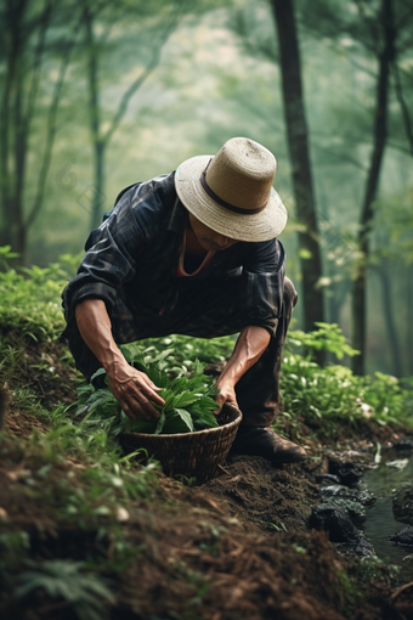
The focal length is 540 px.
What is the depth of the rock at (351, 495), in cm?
338.1
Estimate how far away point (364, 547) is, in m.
2.64
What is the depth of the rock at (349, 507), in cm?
314.6
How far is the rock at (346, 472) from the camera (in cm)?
380.7
